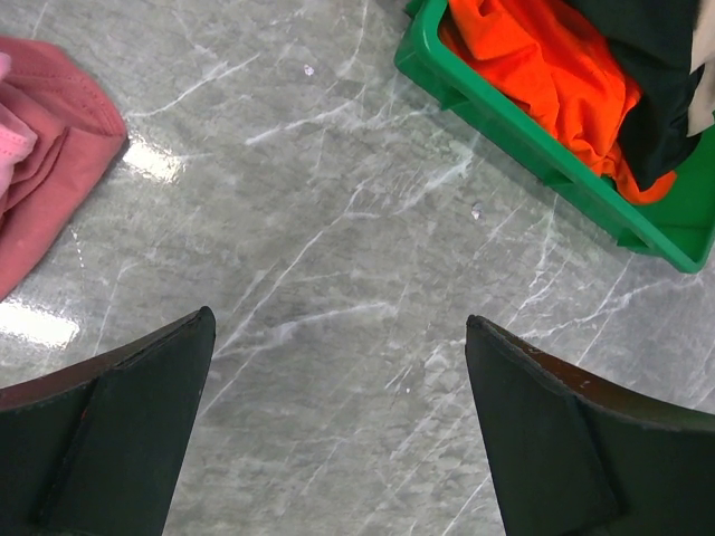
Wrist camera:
Operator: Does aligning the hand with the orange t-shirt located at column 536, row 67 involve moving right? Reply YES or NO.
Robot: YES.
Operator: Looking at the image, how far left or right of the fingertips is the pink t-shirt located at column 45, row 145? Round it.
Robot: 0.15 m left.
Operator: How far in front of the tool tip does the orange t-shirt located at column 536, row 67 sit along the tool axis, ignoring sideways offset? Round it.
Robot: About 0.22 m.
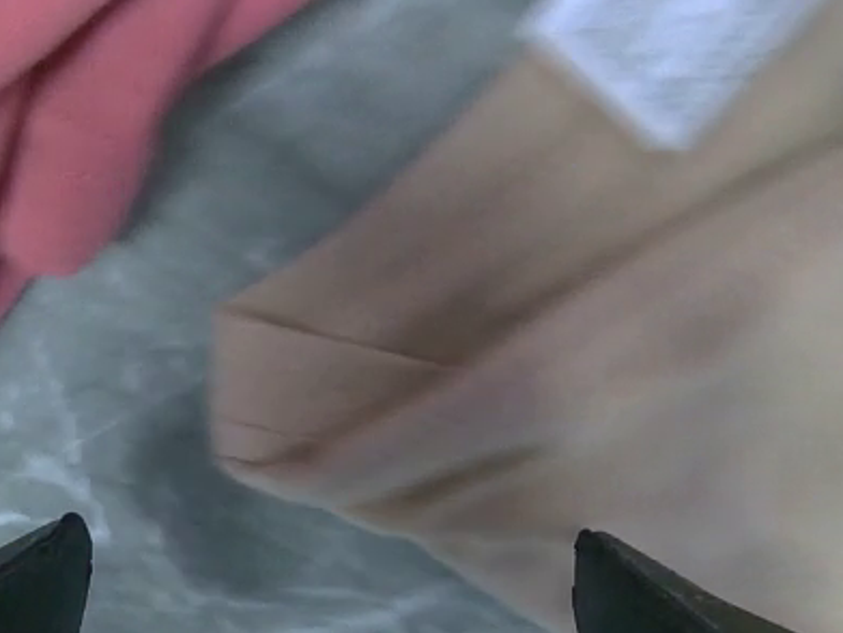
Operator: Does aligning the hand with the beige cloth located at column 753, row 332 involve moving right? Reply YES or NO.
Robot: YES.
Operator: Looking at the image, how far left or right of the fingertips is the white label located at column 678, row 9? Round it.
Robot: 0.05 m right.
Operator: How far in front of the tool tip does the white label located at column 678, row 9 sit along the tool axis, ignoring sideways offset? Round it.
Robot: About 0.05 m.
